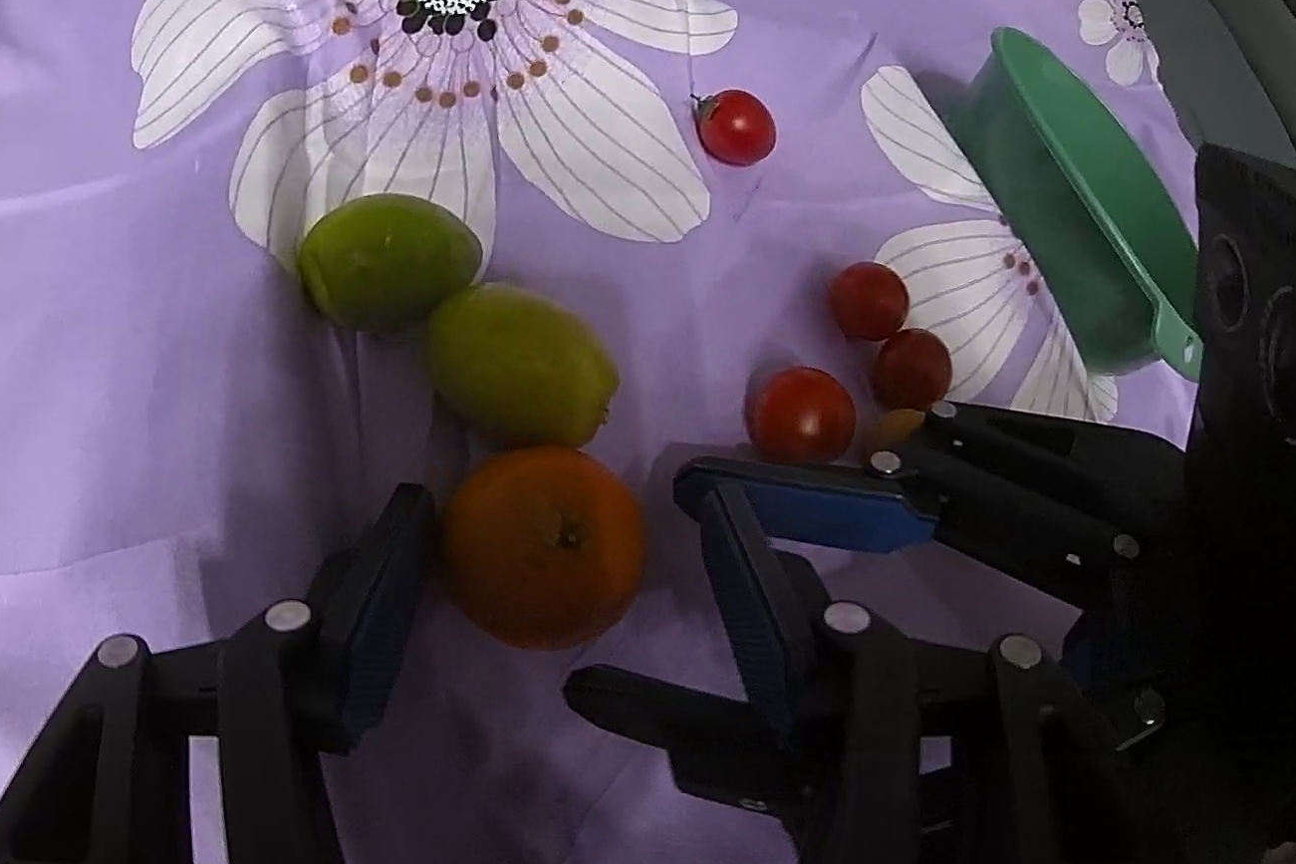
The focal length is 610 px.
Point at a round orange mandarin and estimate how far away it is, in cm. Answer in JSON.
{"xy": [545, 561], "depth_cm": 10.4}
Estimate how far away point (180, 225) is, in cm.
12.9
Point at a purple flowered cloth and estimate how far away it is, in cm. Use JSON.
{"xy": [80, 451], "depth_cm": 10.8}
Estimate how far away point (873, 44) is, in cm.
25.2
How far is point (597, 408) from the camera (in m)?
0.13
